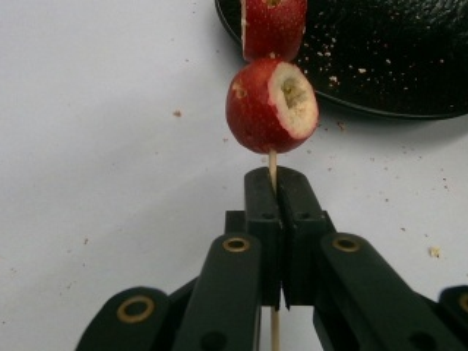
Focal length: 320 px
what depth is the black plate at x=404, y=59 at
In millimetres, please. Roughly 222 mm.
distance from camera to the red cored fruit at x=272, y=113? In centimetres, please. Its depth is about 9 cm.
